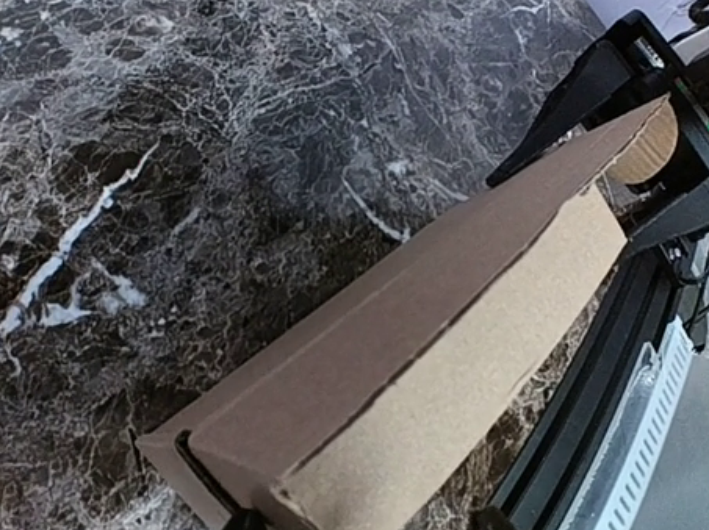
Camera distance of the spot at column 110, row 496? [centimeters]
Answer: 17.4
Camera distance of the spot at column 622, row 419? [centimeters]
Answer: 33.9
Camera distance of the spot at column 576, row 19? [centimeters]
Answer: 51.6
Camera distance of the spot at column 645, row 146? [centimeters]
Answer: 18.7
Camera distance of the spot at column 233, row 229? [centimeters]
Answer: 23.5
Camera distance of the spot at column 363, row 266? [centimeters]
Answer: 26.5
